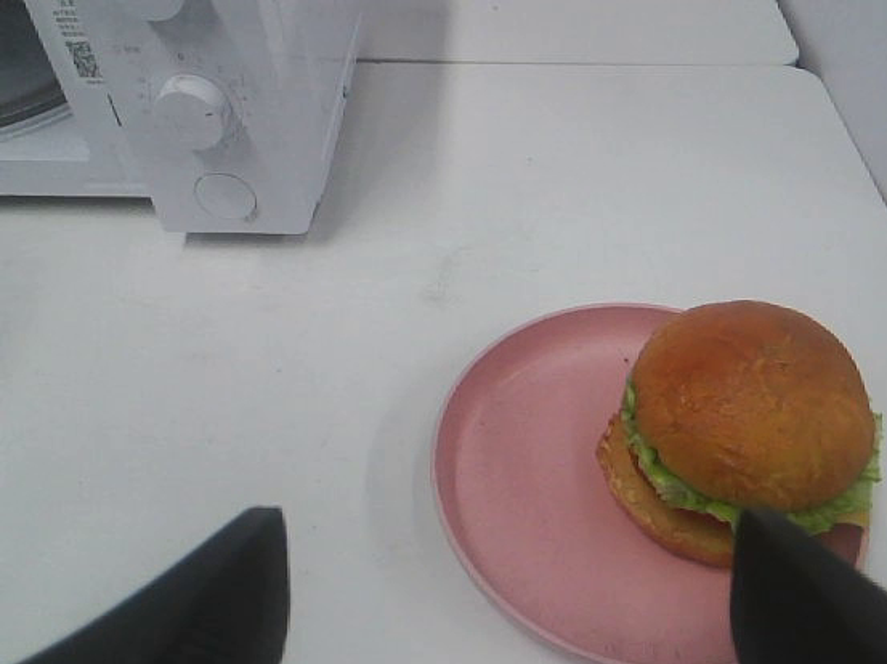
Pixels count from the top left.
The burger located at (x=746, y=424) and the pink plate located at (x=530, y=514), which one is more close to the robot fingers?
burger

